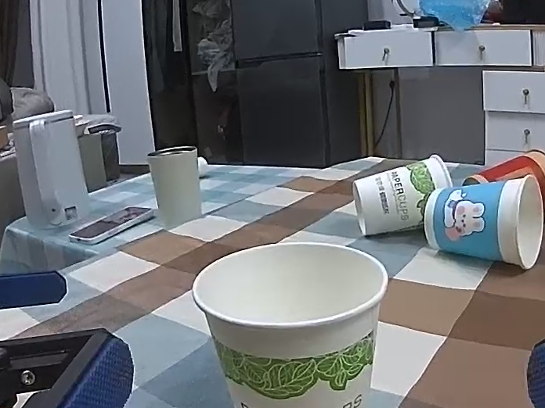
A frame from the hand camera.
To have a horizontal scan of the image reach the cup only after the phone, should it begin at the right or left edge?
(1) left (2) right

1

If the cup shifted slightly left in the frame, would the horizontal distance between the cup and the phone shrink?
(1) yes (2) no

1

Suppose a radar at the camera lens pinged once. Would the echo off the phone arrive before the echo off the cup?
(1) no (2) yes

1

